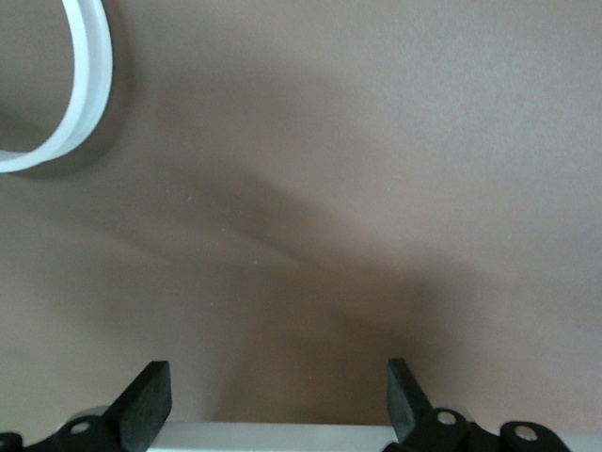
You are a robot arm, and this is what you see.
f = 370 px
Question: Estimate depth: the surface at (343,157). (Unit: millimetres)
Answer: Somewhere near 227 mm.

Question: how far away is the surface at (160,437) from the camera in this shot
(Unit: millimetres)
Answer: Estimated at 143 mm.

Question: Estimate the camera's range to the surface at (250,258). (Unit: millimetres)
Answer: 260 mm.

Question: depth of the surface at (166,230)
(Unit: millimetres)
Answer: Approximately 256 mm.

Question: What's the camera depth reading for the surface at (221,252)? (Unit: millimetres)
Answer: Around 260 mm.

